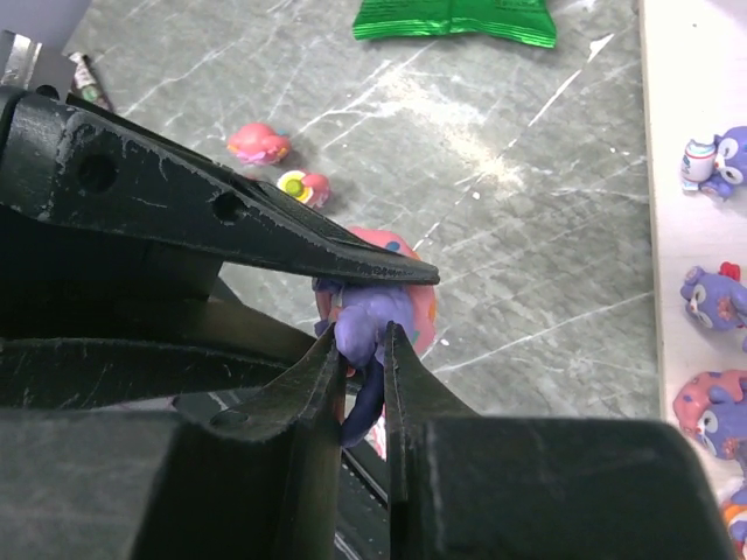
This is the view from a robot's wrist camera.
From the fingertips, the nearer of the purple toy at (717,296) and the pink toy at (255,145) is the purple toy.
